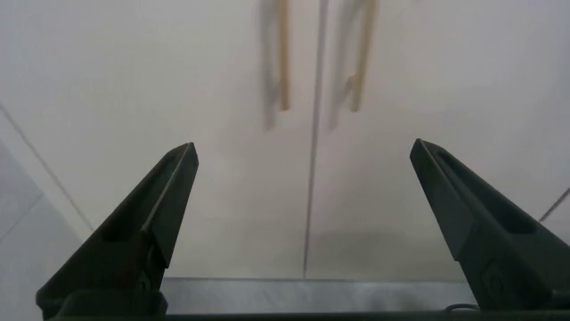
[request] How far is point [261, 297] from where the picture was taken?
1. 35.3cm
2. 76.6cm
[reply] 2
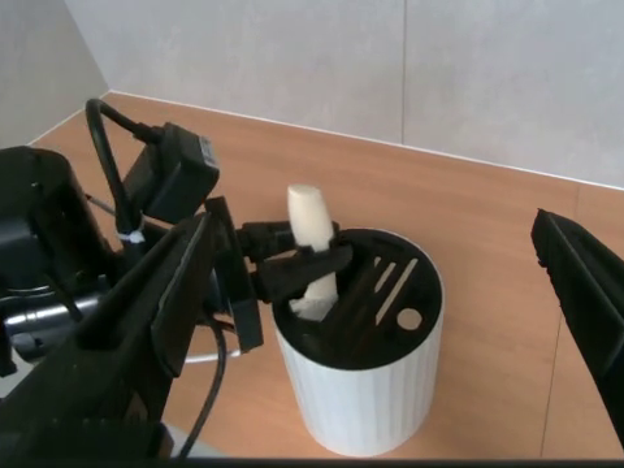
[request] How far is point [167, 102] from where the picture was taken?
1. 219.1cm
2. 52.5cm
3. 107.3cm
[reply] 3
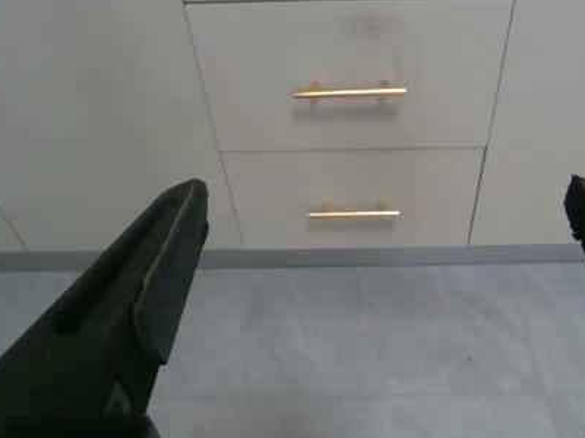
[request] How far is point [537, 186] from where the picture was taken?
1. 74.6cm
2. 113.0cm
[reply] 1
